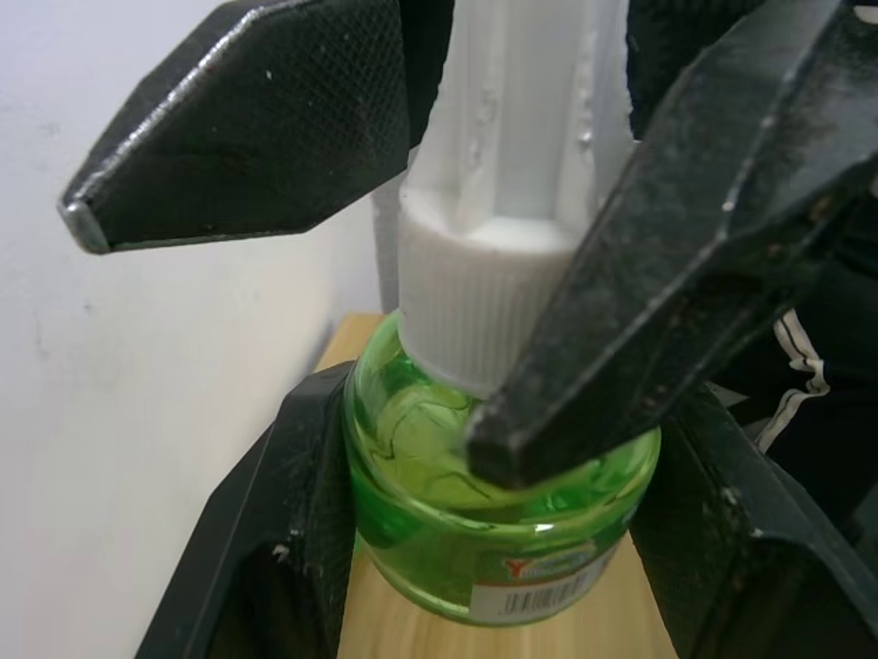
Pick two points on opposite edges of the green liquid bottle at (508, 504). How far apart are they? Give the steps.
True span ≈ 3.7 cm
Endpoints: (345, 432), (614, 551)
Span in the image = √((614 - 345)² + (551 - 432)²) = 294 px
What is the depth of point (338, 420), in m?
0.072
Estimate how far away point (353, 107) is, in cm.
6.4
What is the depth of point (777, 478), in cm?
6.1
